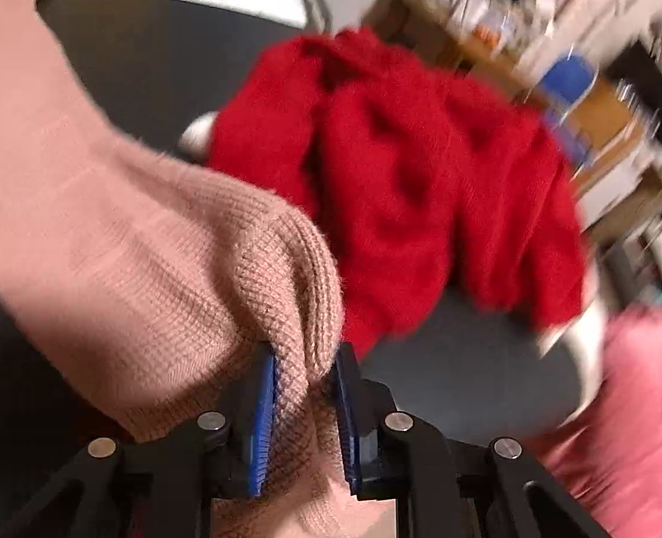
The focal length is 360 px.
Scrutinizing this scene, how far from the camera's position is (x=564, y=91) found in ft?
4.203

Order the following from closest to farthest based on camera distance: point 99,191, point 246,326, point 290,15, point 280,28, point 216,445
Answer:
point 216,445 < point 246,326 < point 99,191 < point 280,28 < point 290,15

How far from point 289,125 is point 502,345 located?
24.8cm

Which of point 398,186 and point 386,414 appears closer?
point 386,414

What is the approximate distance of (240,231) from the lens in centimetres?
12.5

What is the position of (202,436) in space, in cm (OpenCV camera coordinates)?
(-2.6, 3.5, 6.6)

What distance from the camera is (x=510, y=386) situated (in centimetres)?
26.6

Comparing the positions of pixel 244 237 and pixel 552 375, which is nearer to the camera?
pixel 244 237

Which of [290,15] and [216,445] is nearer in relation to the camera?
[216,445]

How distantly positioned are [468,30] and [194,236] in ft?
3.994

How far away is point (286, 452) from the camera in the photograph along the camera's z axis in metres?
0.097

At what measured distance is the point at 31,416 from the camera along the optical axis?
0.366 feet

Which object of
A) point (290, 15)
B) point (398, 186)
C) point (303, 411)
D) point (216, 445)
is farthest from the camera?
point (290, 15)

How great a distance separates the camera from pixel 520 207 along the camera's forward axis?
25.5cm

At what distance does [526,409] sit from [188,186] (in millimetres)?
306

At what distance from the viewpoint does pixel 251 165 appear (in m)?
0.212

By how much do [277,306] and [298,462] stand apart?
49 millimetres

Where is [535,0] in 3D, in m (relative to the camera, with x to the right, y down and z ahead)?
(0.822, -1.006, 0.923)

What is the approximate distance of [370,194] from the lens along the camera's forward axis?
0.691 feet

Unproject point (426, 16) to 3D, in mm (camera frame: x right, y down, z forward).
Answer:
(324, -798, 912)

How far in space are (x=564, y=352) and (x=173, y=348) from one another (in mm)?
379

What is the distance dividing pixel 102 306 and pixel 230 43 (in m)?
0.351

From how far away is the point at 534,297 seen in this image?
279 mm
